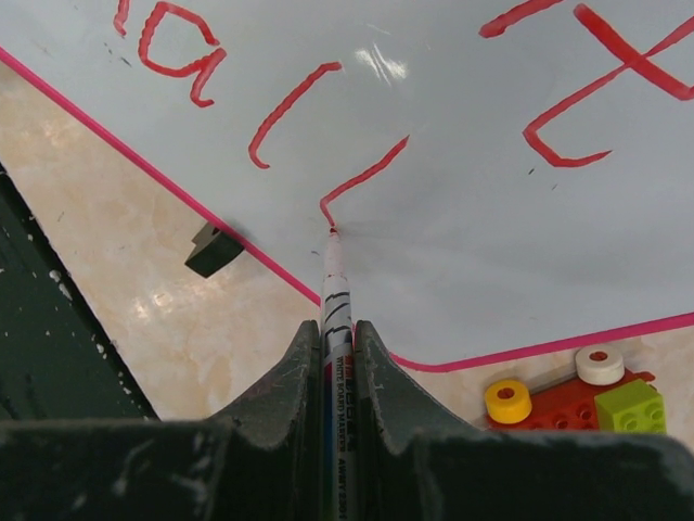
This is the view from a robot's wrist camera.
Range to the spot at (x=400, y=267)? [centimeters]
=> Estimated at 19.8 cm.
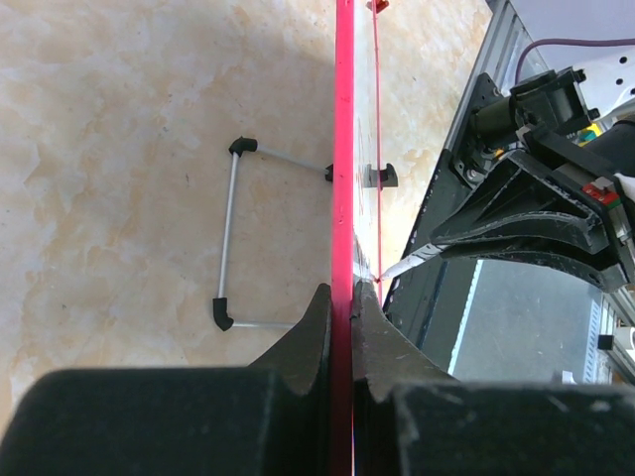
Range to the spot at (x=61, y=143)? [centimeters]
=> Estimated at 28.5 cm.
